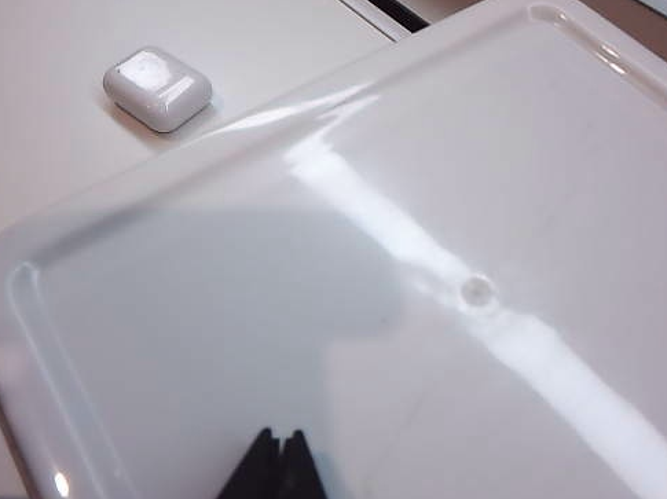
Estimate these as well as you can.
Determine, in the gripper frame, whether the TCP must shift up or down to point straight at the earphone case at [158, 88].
Down.
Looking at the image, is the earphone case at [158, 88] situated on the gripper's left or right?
Left.
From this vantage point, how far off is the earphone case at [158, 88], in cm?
34.7 cm.
